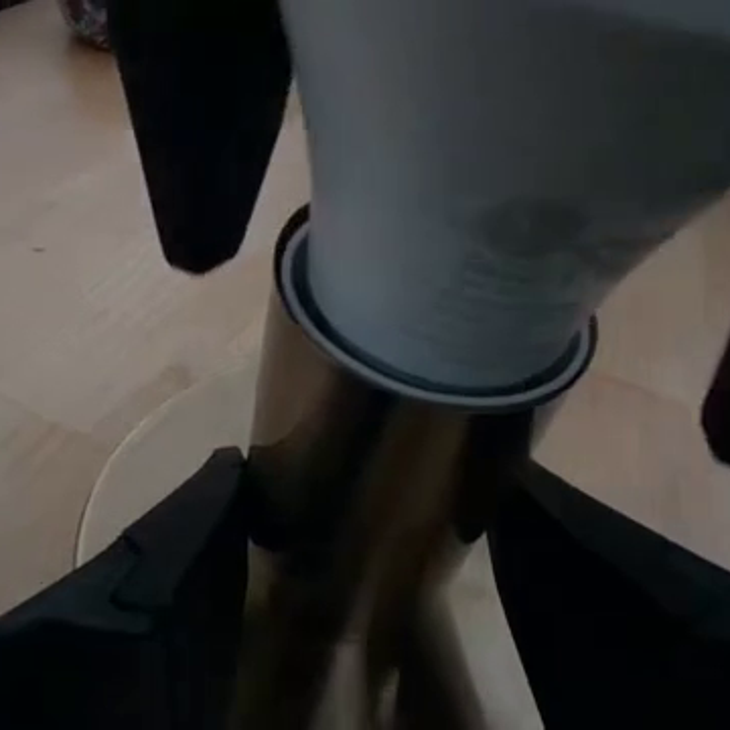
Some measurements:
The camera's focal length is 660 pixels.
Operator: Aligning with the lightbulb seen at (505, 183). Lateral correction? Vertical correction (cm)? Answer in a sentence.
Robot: I'd say 0.5 centimeters right and 5.2 centimeters up.
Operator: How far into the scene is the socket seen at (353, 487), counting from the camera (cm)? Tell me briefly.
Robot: About 7.7 centimeters.
